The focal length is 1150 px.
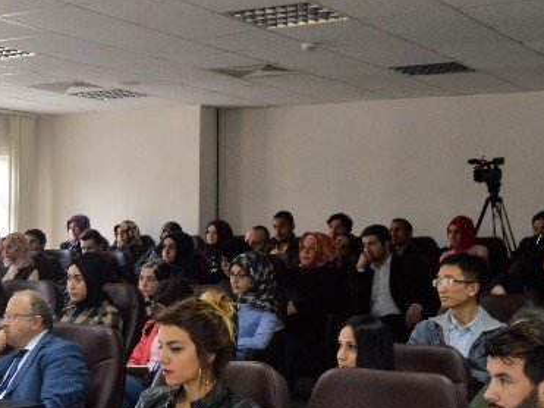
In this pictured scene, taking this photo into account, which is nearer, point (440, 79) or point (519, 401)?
point (519, 401)

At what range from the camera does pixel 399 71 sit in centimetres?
1060

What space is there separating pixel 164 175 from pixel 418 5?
19.5 feet

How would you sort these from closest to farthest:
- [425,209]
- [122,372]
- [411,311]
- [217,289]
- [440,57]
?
[122,372], [217,289], [411,311], [440,57], [425,209]

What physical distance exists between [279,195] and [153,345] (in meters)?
7.82

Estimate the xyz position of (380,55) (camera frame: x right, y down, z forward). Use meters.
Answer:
(0.87, -1.21, 9.69)

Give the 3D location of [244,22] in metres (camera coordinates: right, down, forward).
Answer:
(-0.21, -1.28, 8.27)

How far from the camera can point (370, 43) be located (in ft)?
30.0

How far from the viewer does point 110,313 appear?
19.2 feet

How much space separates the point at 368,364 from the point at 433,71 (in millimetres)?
6980

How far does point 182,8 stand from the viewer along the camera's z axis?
7.72 meters

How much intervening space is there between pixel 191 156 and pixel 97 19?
5010mm

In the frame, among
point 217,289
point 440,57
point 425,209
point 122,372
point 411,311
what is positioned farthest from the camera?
point 425,209

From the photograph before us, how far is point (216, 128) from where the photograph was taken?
13.3 meters

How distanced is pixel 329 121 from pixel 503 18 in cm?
476

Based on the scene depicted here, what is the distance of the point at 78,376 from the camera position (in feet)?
13.9

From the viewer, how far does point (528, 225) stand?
474 inches

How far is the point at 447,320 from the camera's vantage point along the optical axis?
4679 millimetres

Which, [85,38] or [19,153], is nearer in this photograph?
[85,38]

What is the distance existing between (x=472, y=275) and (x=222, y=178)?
29.3 ft

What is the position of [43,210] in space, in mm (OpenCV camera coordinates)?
(-2841, 77, 14096)

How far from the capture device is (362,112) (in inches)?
499

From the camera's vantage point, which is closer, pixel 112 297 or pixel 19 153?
pixel 112 297
